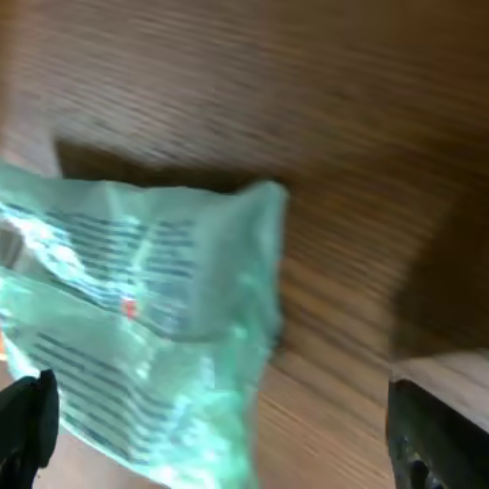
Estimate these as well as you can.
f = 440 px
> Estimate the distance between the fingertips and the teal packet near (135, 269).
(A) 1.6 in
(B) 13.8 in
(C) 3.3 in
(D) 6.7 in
(A)
